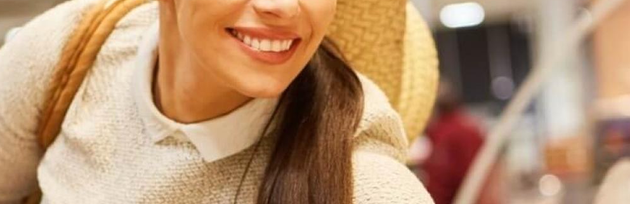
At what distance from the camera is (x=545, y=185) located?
11.1 meters

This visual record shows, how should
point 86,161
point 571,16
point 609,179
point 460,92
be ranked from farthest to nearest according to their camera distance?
point 460,92 → point 571,16 → point 609,179 → point 86,161

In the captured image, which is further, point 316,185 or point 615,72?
point 615,72

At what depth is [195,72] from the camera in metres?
1.52

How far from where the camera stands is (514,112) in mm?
5378

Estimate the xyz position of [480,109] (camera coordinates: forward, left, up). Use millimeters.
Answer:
(17422, -2156, -100)

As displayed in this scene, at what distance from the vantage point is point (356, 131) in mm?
1458

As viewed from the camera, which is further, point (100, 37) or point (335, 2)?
point (100, 37)

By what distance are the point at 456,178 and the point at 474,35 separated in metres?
11.1

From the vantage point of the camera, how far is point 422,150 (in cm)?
1056

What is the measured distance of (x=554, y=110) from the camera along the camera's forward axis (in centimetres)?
1323

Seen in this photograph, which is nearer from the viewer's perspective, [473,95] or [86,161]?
[86,161]

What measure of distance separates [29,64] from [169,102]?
277 mm

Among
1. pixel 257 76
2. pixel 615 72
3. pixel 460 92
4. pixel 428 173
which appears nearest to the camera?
pixel 257 76

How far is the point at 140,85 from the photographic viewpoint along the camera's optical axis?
5.47ft

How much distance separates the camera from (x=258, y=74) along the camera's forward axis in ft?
4.45

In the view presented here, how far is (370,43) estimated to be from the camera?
1.92 metres

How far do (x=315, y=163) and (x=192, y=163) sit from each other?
0.63ft

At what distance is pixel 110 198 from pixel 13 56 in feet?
1.04

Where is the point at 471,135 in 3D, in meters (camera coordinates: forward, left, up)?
(7.06, -0.82, -0.18)

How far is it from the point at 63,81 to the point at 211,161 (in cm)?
35

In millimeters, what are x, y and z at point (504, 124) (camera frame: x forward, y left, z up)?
(5254, -743, -90)

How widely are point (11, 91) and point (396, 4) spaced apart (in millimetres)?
544
